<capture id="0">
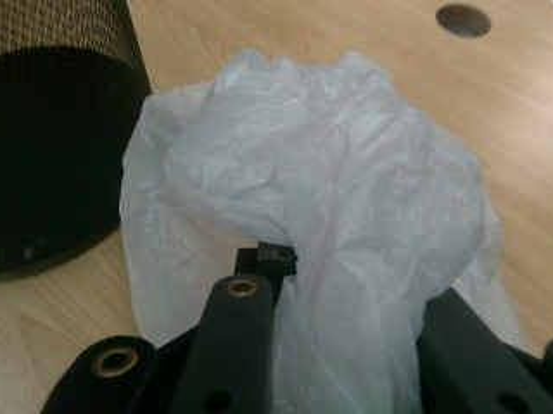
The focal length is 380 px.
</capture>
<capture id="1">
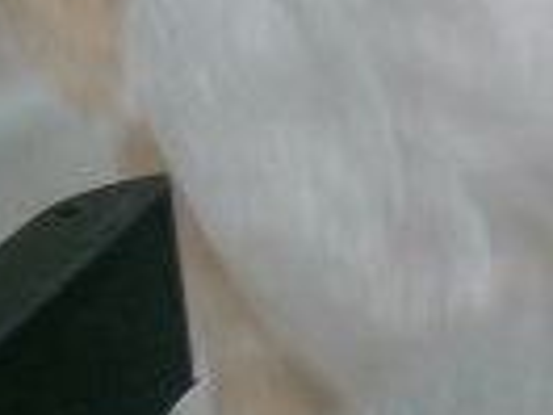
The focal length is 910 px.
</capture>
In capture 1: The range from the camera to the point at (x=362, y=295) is 15.1 centimeters.
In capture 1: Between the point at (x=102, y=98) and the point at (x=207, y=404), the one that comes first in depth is the point at (x=207, y=404).
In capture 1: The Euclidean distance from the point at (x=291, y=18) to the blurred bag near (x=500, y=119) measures 4.6 centimeters.
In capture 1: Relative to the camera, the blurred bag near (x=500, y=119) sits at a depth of 16.2 centimeters.
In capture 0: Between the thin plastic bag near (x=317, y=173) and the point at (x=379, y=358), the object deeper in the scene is the thin plastic bag near (x=317, y=173).
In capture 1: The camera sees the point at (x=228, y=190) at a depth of 16.8 centimeters.
